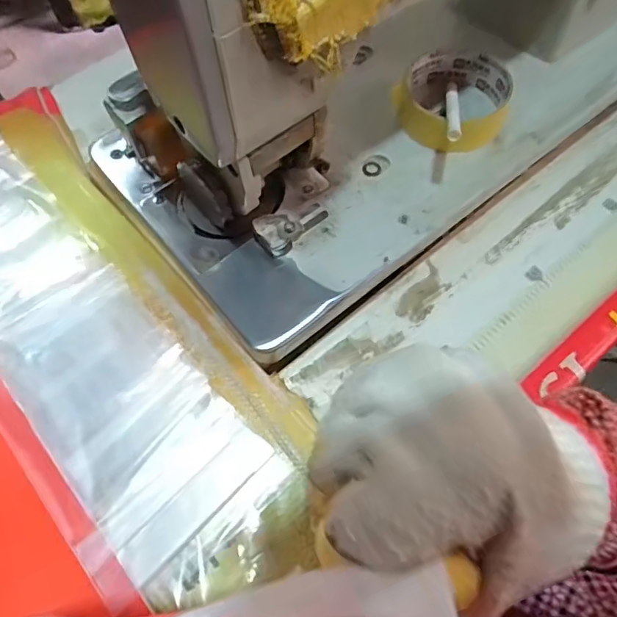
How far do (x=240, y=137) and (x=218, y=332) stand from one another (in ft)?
0.448

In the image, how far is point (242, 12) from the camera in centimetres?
20.8

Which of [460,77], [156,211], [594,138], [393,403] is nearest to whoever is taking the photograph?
[393,403]

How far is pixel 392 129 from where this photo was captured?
0.397 meters

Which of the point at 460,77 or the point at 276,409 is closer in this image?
the point at 276,409

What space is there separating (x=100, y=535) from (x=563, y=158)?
0.470m

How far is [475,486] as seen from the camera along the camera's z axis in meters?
0.145

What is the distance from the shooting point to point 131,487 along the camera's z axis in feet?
0.989

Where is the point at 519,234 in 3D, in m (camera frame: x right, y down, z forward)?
(0.173, -0.060, 0.414)

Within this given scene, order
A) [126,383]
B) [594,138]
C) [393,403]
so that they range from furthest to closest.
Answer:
[594,138], [126,383], [393,403]

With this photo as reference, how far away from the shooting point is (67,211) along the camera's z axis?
39.5cm

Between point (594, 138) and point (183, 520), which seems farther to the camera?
point (594, 138)

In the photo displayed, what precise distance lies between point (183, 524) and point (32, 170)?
0.307 m

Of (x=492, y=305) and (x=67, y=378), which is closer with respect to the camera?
(x=67, y=378)

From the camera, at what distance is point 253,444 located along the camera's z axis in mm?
312

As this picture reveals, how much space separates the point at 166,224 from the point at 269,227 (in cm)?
7.7

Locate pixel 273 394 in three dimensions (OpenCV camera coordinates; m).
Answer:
(-0.023, 0.056, 0.329)

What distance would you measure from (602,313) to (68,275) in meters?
0.393

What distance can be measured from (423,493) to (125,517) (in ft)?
0.709

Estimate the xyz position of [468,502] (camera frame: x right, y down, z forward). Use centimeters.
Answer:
(4.5, 5.5, 14.3)

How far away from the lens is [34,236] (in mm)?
384

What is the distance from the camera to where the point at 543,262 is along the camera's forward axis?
40.1 cm

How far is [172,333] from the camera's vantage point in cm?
34.7
